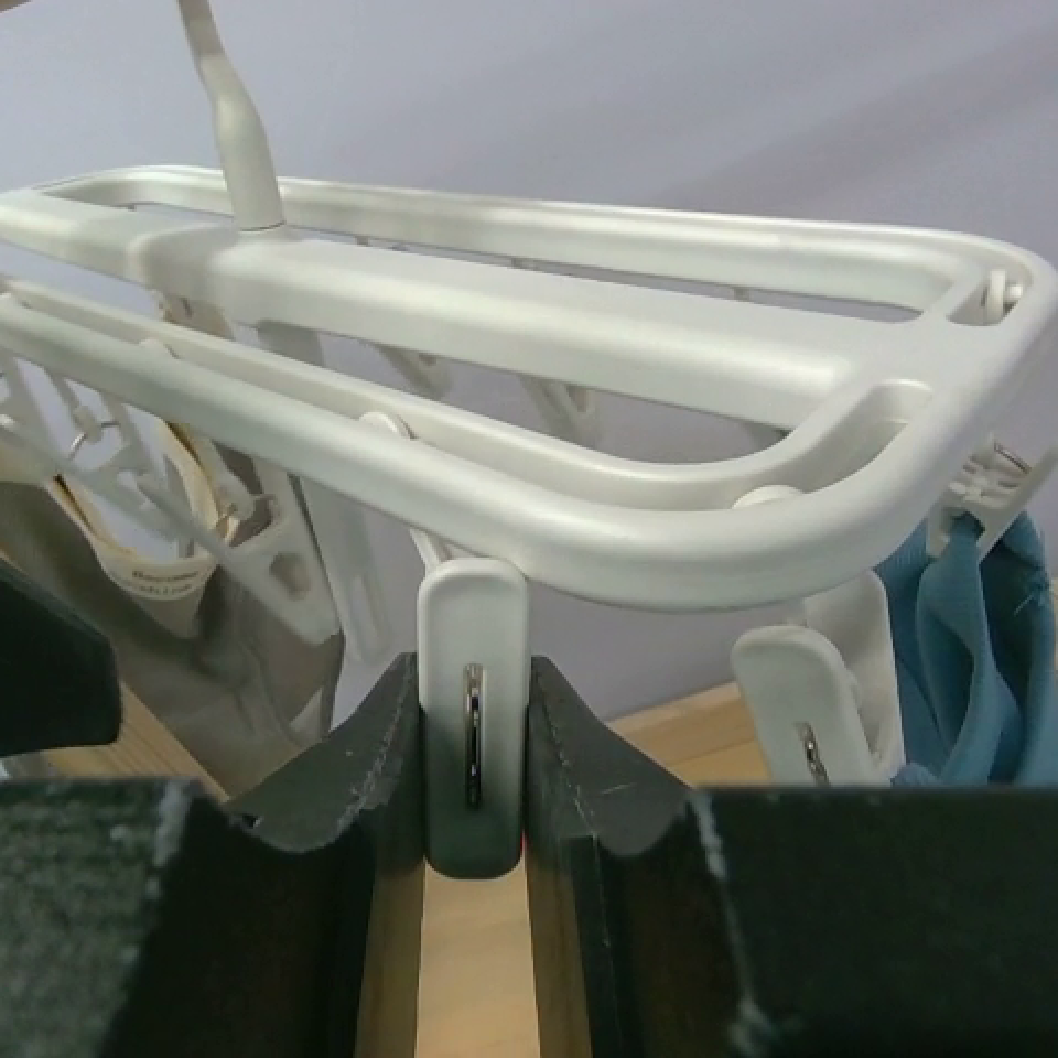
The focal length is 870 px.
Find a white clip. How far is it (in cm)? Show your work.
Location: (474, 600)
Edge pixels: (421, 704), (527, 700)
Size in pixels = sqrt((527 - 421)^2 + (704 - 700)^2) = 106 px
Actual size: about 1.5 cm
Distance from the camera = focal length * actual size / size in pixels = 870 * 1.5 / 106 = 12.3 cm
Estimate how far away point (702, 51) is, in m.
0.449
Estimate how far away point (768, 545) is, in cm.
10.4
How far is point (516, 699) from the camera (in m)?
0.120
